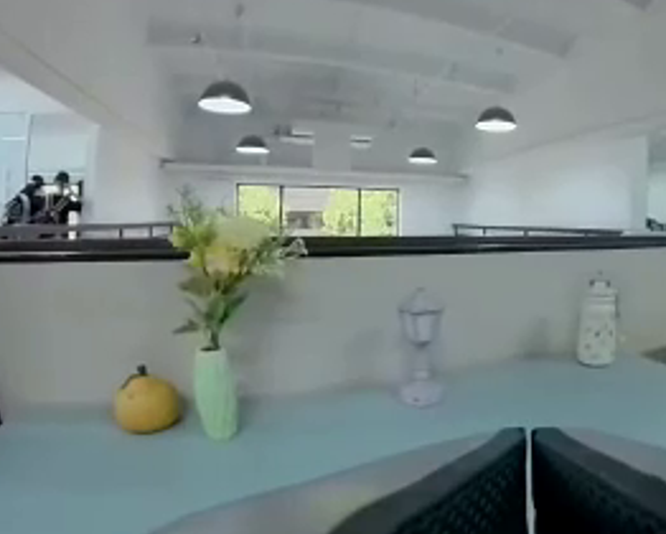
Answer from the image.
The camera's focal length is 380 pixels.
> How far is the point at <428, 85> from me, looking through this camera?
550cm
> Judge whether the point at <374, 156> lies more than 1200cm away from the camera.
no
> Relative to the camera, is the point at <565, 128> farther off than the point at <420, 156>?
no
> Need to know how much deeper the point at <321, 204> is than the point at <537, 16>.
238cm
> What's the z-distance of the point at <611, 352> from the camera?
62cm
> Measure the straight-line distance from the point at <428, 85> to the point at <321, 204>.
244cm
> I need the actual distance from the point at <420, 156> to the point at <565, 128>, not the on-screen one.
212cm
